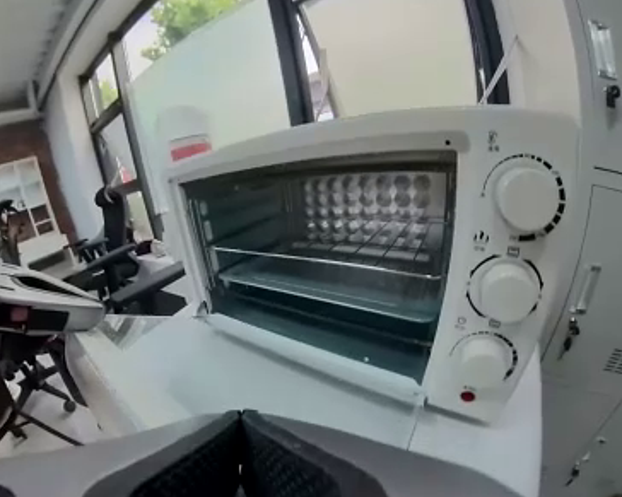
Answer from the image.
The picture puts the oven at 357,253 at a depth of 1.6 feet.
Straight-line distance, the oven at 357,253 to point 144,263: 6.9 feet.
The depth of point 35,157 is 6.9 feet.
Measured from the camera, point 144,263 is 6.3 feet away.
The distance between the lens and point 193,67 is 4.8 feet.
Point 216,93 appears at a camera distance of 4.9 feet.
